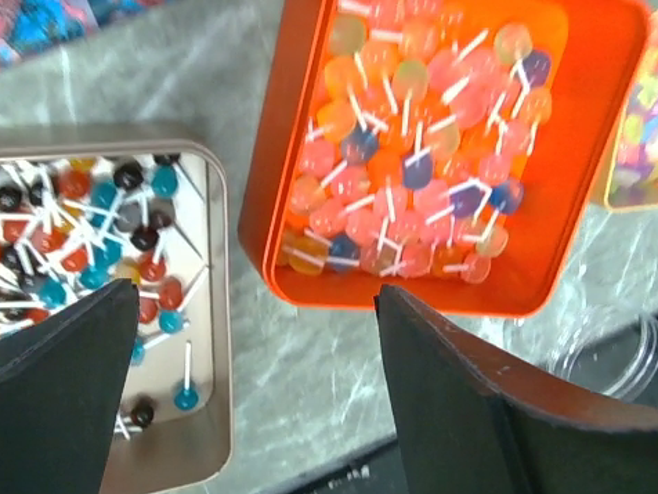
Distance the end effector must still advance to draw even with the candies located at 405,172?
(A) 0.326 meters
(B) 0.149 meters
(B) 0.149 meters
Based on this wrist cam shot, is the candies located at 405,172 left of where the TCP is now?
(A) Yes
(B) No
(B) No
